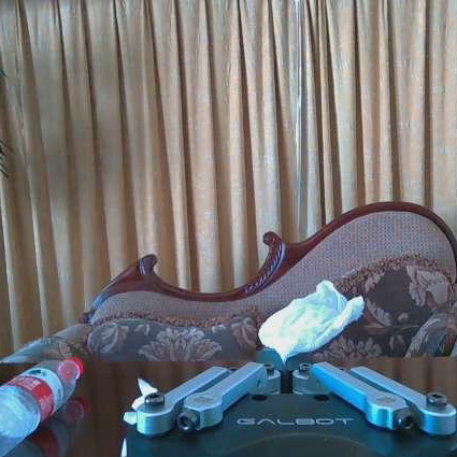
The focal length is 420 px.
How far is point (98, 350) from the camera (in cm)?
163.2
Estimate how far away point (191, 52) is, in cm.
232.8
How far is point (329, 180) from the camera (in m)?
2.36
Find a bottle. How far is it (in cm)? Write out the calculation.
Position in the image: (4, 416)
Edge pixels: (4, 385), (33, 430)
Apparent size = sqrt((33 - 4)**2 + (430 - 385)**2) = 54 px
Real size ~ 5.9 cm
Depth = focal length * real size / apparent size = 420 * 5.9 / 54 = 45.9 cm
